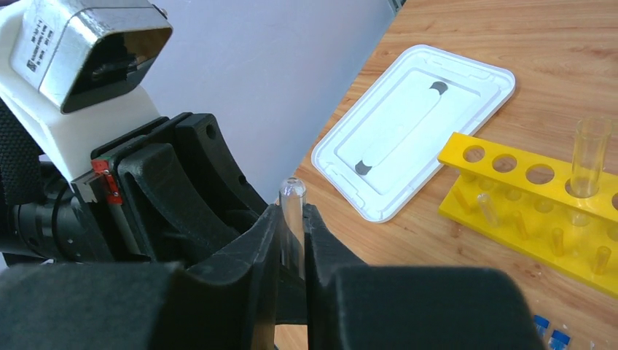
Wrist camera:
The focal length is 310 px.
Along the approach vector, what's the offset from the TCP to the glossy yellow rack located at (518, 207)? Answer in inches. 4.8
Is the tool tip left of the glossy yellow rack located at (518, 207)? Yes.
